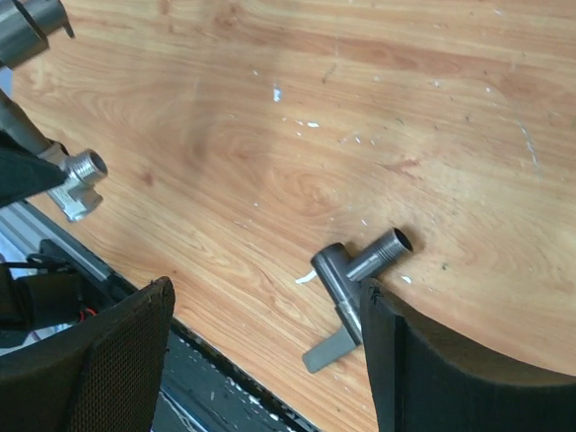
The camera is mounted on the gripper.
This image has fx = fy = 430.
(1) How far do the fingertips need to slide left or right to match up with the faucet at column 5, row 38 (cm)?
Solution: 13.9 centimetres to the left
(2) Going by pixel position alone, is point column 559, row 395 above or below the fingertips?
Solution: below
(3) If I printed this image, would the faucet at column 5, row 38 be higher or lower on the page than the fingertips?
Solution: higher
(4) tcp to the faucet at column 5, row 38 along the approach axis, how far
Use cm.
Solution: 13.6 centimetres
